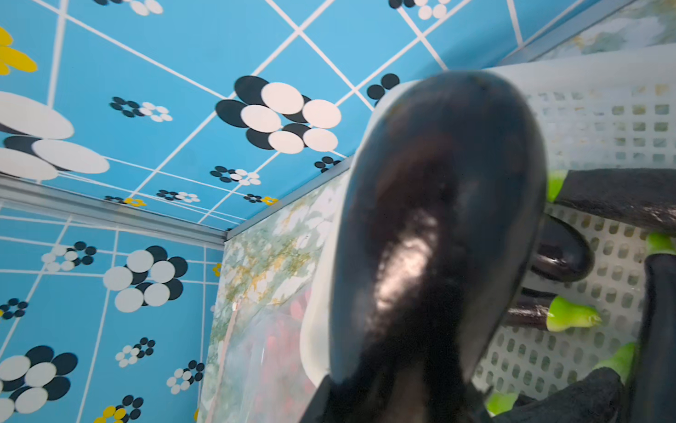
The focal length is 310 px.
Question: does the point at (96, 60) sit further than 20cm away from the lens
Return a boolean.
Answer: true

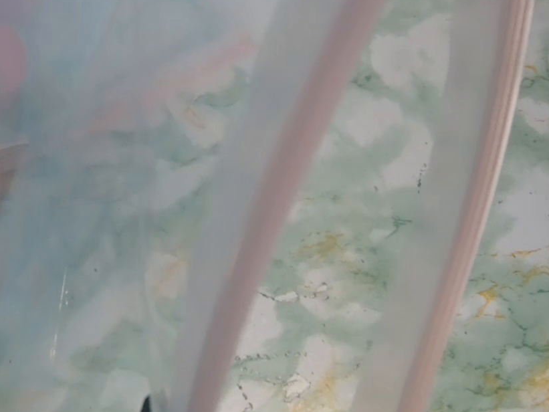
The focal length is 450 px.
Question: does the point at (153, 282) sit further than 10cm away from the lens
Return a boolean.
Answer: true

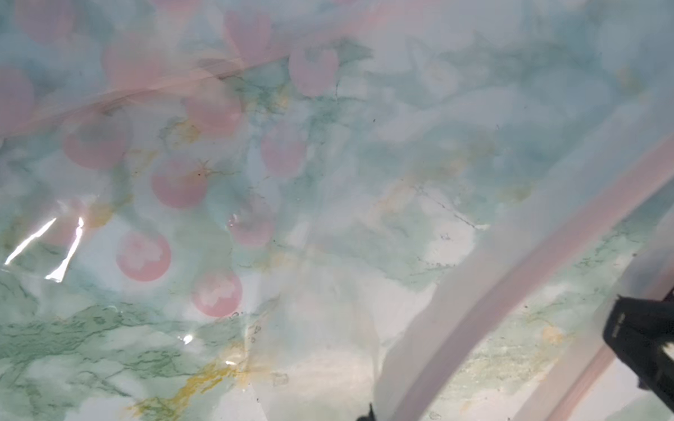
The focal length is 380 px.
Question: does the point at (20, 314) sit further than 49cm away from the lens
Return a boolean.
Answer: false

